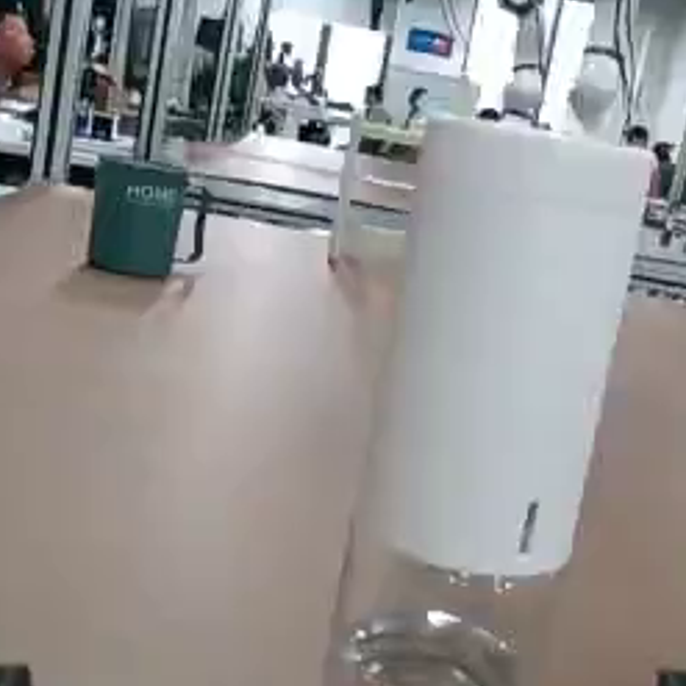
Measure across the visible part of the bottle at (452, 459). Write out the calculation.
Physical size ≈ 5.6 cm
Endpoints: (370, 444), (582, 484)
Size in the image = √((582 − 370)² + (484 − 444)²) = 216 px
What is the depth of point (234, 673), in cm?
34.0
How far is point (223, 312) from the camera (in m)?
0.864
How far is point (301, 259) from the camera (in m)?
1.228
